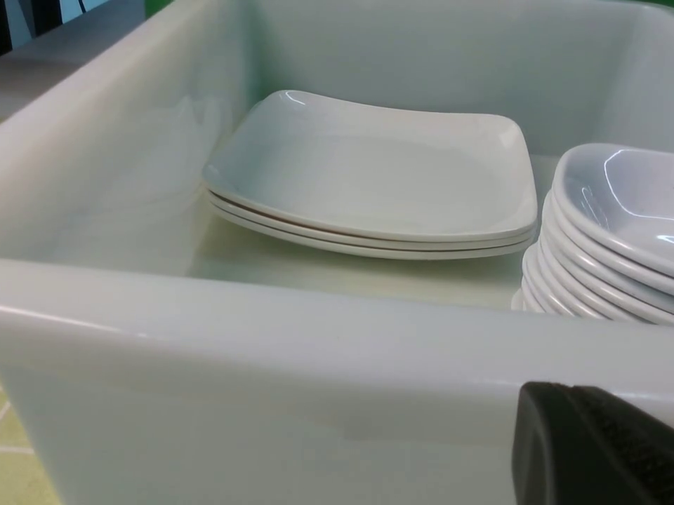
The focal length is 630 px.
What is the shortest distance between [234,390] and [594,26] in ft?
1.829

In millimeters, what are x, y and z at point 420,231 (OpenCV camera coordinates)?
(62, -16, 471)

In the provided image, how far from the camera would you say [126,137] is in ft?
1.094

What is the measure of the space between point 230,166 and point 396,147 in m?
0.168

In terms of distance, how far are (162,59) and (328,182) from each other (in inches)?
7.17

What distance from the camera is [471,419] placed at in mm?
134

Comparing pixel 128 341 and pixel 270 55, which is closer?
pixel 128 341

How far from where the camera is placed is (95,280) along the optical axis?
166 mm

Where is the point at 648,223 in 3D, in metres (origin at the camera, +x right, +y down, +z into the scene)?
(0.148, -0.014, 0.306)

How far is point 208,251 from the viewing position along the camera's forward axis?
453 millimetres

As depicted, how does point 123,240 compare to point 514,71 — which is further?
point 514,71

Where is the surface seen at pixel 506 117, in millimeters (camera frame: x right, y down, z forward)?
(157, -125, 591)

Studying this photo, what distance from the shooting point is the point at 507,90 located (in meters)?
0.612

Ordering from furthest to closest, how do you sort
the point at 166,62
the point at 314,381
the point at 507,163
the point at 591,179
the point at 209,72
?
the point at 507,163
the point at 209,72
the point at 166,62
the point at 591,179
the point at 314,381

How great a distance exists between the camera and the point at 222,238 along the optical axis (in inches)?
18.46

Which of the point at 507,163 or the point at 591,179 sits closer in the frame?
the point at 591,179

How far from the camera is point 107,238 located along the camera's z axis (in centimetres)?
31.3

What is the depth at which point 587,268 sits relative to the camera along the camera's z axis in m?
0.253

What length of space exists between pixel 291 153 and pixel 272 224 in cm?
14.2

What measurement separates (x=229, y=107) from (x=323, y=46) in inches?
4.82

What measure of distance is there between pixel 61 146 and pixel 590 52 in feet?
1.625

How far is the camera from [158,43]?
0.384m

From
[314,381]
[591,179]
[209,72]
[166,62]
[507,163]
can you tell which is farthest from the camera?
[507,163]
